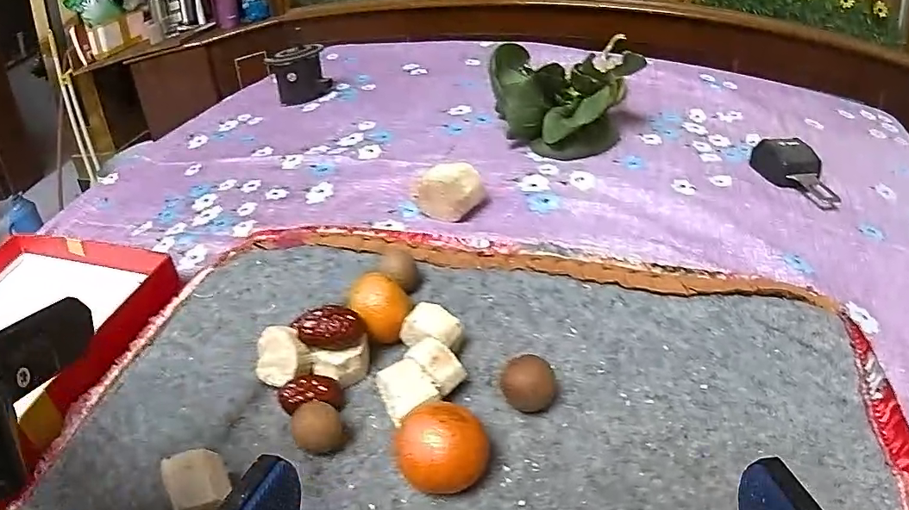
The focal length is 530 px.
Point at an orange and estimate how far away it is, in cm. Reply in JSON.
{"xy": [442, 444], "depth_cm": 17.8}
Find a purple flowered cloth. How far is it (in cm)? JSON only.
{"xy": [677, 195], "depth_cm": 36.3}
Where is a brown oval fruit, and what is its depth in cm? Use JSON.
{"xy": [328, 326], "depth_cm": 22.1}
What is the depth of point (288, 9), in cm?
132.2
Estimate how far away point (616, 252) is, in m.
0.303
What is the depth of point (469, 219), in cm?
34.4
